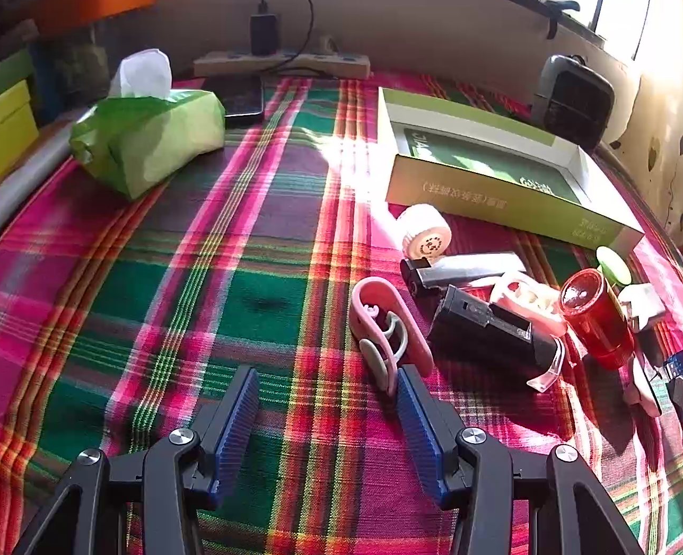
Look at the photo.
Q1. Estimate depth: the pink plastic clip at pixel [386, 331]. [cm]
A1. 14.1 cm

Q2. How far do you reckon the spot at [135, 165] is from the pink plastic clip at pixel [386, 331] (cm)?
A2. 18.5 cm

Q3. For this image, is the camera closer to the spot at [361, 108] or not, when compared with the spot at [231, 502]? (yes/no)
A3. No

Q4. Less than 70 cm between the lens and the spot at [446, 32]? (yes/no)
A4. Yes

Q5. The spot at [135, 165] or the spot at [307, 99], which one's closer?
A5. The spot at [135, 165]

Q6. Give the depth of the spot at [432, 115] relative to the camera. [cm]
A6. 28.4 cm

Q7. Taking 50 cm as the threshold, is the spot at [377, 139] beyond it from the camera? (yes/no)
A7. No

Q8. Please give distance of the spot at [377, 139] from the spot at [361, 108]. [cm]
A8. 7.9 cm

